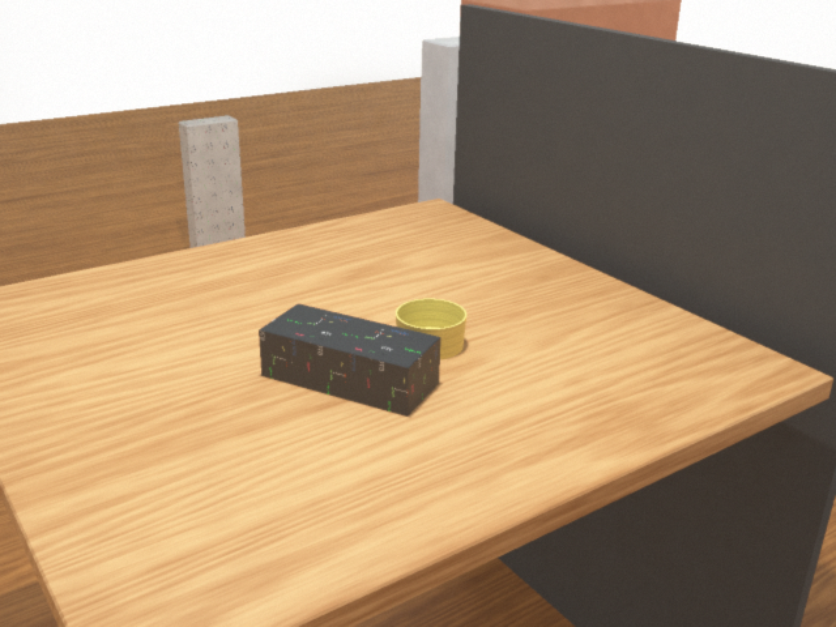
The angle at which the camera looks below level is 25°.
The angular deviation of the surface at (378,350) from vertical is 90°.
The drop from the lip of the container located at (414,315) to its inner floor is 1.5 in.
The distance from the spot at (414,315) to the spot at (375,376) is 7.4 in.
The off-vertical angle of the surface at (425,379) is 0°.
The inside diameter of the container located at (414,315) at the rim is 3.2 in.
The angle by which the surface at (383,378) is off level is 90°.
